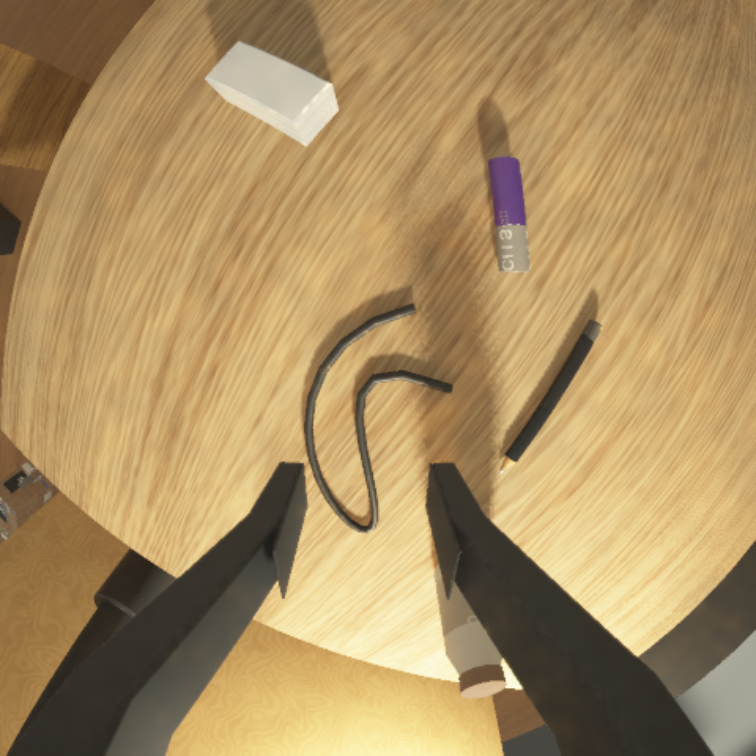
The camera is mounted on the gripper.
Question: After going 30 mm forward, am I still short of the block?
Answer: yes

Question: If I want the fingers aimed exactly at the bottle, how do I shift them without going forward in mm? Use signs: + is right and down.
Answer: 67, 149

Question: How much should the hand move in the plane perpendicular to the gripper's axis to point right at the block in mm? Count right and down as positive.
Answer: -46, -165

